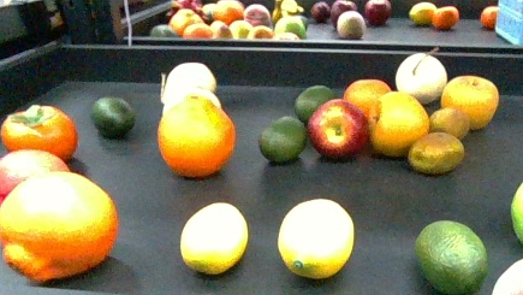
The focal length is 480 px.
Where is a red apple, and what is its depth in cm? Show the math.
Location: (338, 127)
Edges: (307, 128), (368, 128)
Span in pixels = 368 − 307 = 61 px
Actual span ≈ 8.5 cm
Distance from the camera = focal length × actual span ÷ span in pixels = 480 × 8.5 ÷ 61 = 66.9 cm
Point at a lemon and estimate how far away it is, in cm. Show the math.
Location: (316, 229)
Edges: (316, 199), (316, 278)
Span in pixels = 278 − 199 = 79 px
Actual span ≈ 7.3 cm
Distance from the camera = focal length × actual span ÷ span in pixels = 480 × 7.3 ÷ 79 = 44.4 cm
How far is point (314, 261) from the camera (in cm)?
40.3
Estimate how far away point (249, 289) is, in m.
0.42
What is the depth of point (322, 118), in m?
0.66
